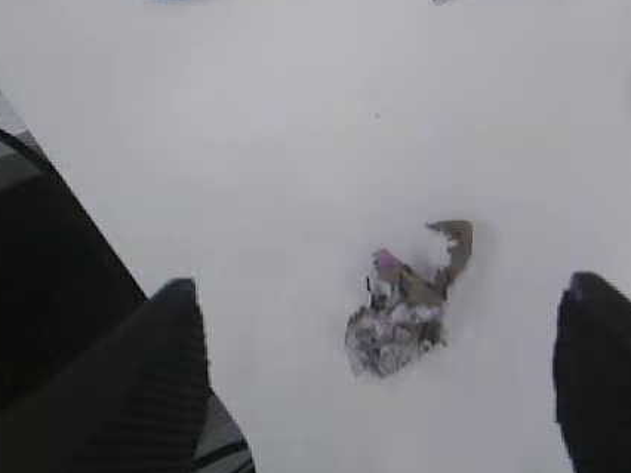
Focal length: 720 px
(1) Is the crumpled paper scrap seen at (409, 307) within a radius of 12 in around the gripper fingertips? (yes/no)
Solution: yes
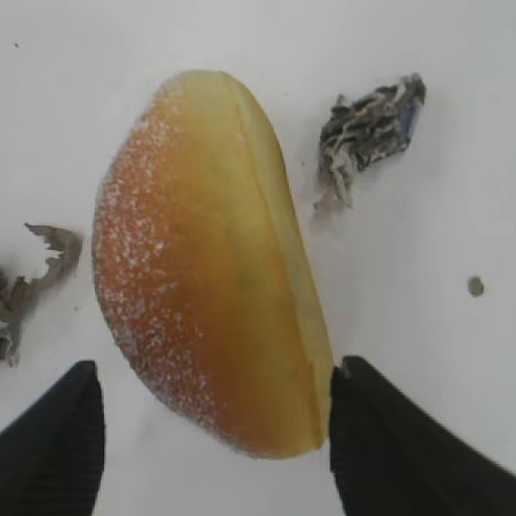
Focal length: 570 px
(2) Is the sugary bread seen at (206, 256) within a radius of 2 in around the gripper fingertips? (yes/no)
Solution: yes
